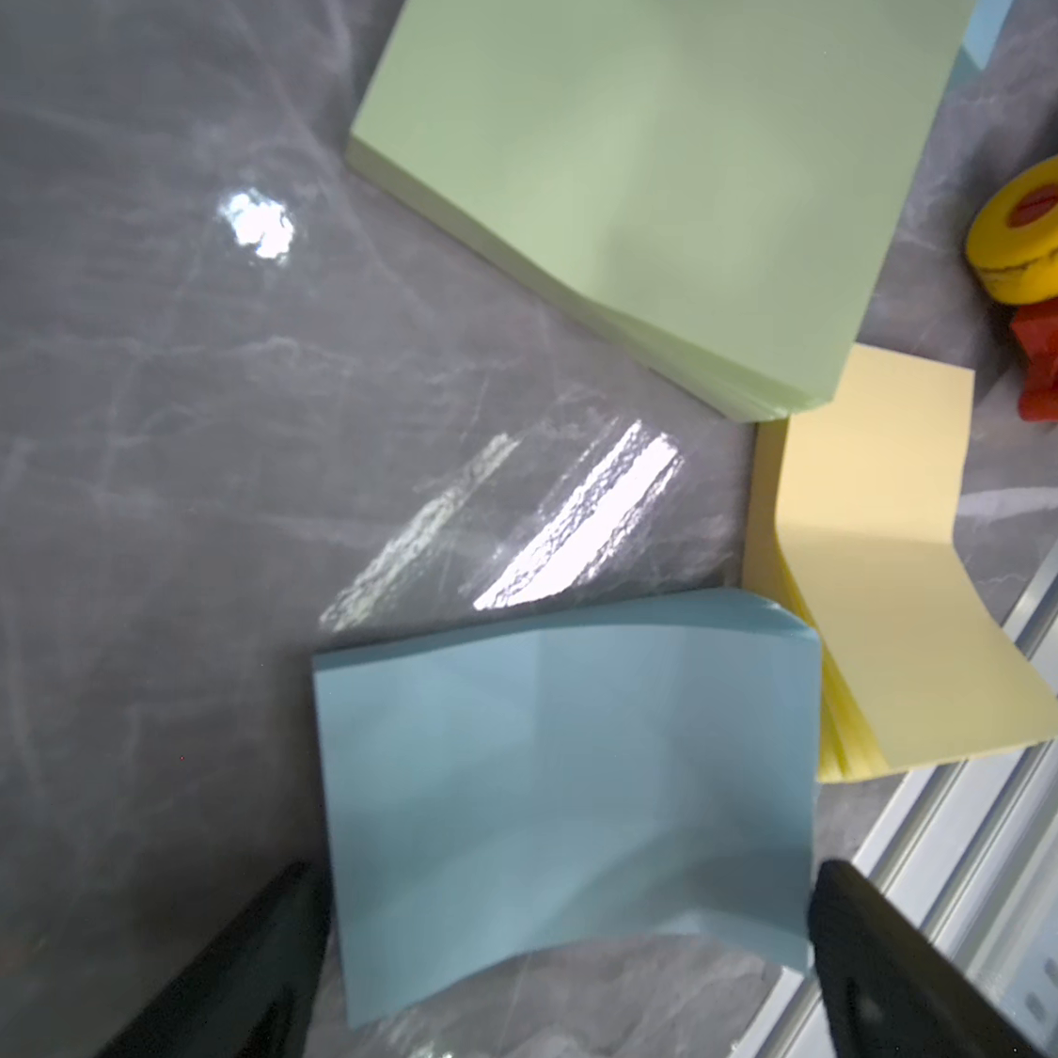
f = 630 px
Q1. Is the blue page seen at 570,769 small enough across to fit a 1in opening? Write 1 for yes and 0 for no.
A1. 0

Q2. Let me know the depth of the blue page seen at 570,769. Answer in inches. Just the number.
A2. 3.9

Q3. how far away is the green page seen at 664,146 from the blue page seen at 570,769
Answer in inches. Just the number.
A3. 3.6

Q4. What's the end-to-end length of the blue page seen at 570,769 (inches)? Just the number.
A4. 2.9

